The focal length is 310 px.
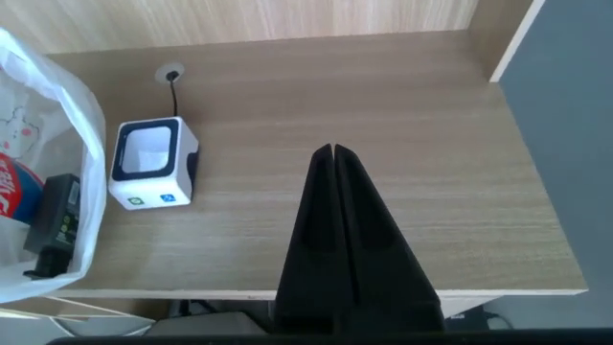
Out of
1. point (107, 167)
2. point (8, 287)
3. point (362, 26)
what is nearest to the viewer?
point (8, 287)

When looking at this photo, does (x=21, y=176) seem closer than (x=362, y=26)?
Yes

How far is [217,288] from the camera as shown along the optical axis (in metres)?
0.373

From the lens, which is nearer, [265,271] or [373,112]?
[265,271]

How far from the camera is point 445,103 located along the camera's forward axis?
0.512 metres

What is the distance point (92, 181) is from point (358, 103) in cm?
39.5

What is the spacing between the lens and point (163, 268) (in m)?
0.390

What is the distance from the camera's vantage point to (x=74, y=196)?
0.402m

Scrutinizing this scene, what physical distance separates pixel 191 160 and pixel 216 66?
9.35 inches

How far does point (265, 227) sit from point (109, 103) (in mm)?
391

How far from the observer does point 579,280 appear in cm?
36.2

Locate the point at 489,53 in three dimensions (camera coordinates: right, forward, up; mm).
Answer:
(306, 520, 194)

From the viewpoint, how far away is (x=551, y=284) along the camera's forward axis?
0.360 meters

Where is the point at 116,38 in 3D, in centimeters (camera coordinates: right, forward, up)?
(-38.4, 62.7, 26.4)

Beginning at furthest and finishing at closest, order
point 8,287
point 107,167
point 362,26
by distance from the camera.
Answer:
point 362,26, point 107,167, point 8,287

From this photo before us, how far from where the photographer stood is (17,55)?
0.364 metres

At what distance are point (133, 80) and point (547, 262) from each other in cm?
71.6

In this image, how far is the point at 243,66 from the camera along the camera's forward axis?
593mm

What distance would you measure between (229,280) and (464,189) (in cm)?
33.2

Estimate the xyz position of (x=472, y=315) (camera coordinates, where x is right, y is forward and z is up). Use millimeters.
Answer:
(500, 933, -441)

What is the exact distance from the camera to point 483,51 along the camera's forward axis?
544 mm

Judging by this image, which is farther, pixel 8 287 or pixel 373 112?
pixel 373 112

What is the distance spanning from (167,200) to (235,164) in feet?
0.351
